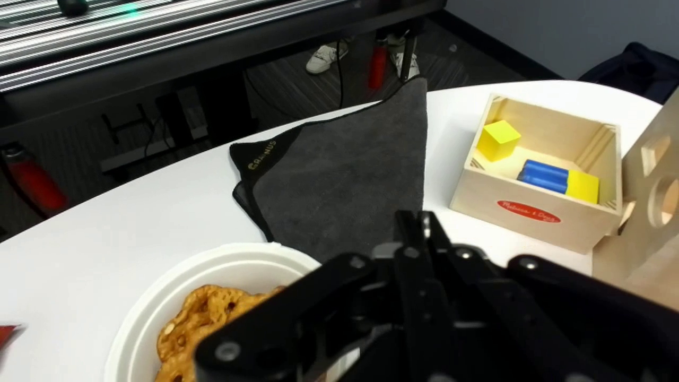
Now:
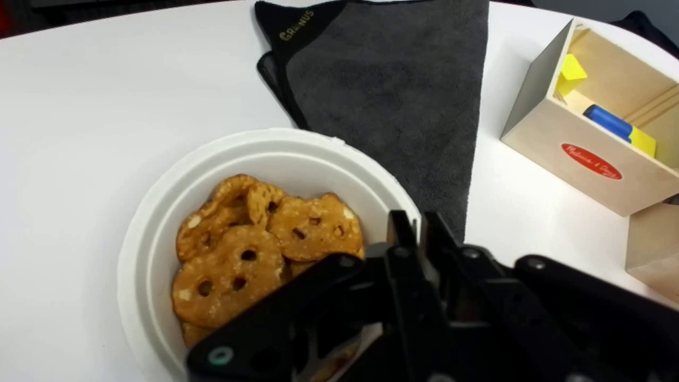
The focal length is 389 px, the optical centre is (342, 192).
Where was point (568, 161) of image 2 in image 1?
[510, 214]
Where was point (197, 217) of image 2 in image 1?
[171, 325]
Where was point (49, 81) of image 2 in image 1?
[81, 241]
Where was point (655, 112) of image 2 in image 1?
[596, 151]
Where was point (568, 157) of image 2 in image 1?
[508, 211]
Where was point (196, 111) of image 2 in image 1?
[186, 240]
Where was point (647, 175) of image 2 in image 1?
[579, 214]
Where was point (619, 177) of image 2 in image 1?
[558, 220]
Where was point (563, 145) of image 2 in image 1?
[499, 202]
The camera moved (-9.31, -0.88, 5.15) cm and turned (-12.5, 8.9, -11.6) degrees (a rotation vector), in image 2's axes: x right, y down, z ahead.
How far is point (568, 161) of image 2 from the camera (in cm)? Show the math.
Match in image 1: (510, 214)
Lens distortion: small
Corrected for the turn = (510, 214) rotated by (12.5, -8.9, 11.6) degrees = (444, 156)
Disparity in x = 444 - 568 = -124 px
Pixels from centre = 444 - 342 = 102 px
Depth = (focal length · move right - pixels from centre · move ahead) / disparity = (389 · (-9.31) - 102 · 5.15) / (-124) = (-3621.59 - 525.3) / (-124) = -4146.89 / (-124) = 33.4 cm
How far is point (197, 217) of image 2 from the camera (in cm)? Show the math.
Match in image 1: (171, 325)
Lens distortion: small
Corrected for the turn = (171, 325) rotated by (12.5, -8.9, 11.6) degrees = (86, 199)
Disparity in x = 86 - 197 = -111 px
Pixels from centre = 86 - 342 = -256 px
Depth = (focal length · move right - pixels from centre · move ahead) / disparity = (389 · (-9.31) - (-256) · 5.15) / (-111) = (-3621.59 - (-1318.4)) / (-111) = -2303.19 / (-111) = 20.7 cm
